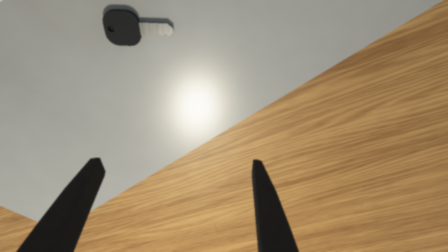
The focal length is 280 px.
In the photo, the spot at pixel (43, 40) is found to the left of the gripper.
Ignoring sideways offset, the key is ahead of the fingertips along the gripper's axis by 8.8 cm.
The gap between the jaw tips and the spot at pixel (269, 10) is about 10.9 cm.
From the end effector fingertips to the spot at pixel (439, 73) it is 19.6 cm.
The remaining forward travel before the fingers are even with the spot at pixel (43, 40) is 9.0 cm.
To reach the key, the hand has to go left.
